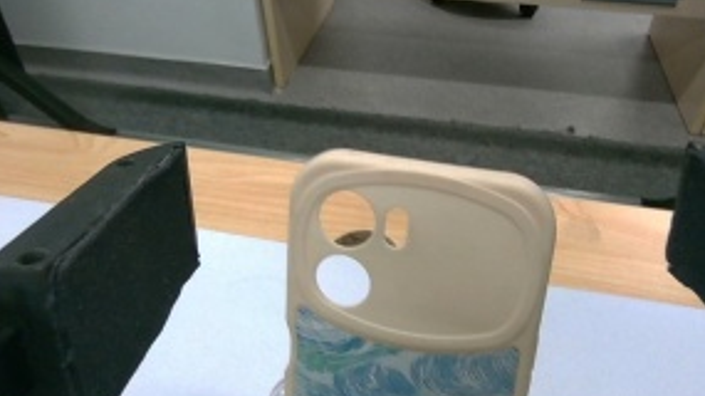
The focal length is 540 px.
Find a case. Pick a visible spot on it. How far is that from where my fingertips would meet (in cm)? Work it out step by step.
Where the fingertips would meet: at (424, 161), depth ≈ 11.2 cm
Case: at (416, 305), depth ≈ 16.7 cm
Ahead = object depth − fingertip depth = 16.7 − 11.2 = 5.5 cm
Right of the fingertips ≈ 0.2 cm
Down from the fingertips ≈ 4.8 cm
Straight-line distance = √(ahead² + right² + down²) = √(5.5² + 0.2² + 4.8²) = 7.3 cm
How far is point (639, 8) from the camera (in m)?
1.250
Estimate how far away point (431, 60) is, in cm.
174.3
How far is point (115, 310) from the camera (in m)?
0.067
